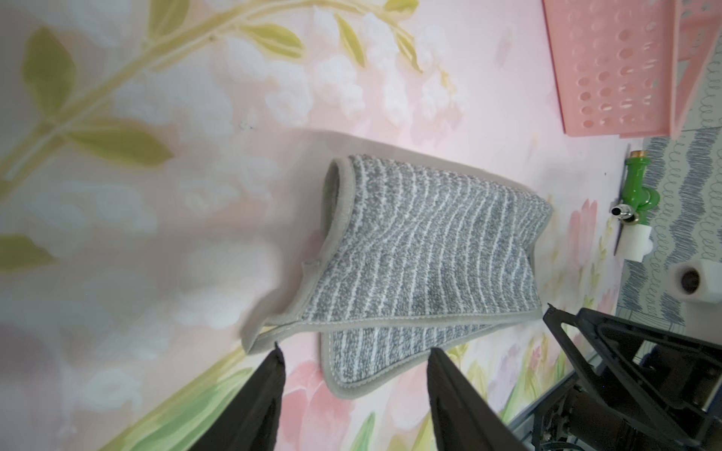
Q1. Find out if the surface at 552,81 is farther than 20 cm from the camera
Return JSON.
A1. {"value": true}

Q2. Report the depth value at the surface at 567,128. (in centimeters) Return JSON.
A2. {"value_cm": 29.0}

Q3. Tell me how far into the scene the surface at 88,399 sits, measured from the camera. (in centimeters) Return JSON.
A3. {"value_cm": 10.2}

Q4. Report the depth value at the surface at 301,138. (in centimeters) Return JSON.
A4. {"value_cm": 13.5}

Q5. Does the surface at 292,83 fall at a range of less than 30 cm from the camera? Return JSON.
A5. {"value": true}

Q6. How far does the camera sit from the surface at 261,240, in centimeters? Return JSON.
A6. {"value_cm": 13.0}

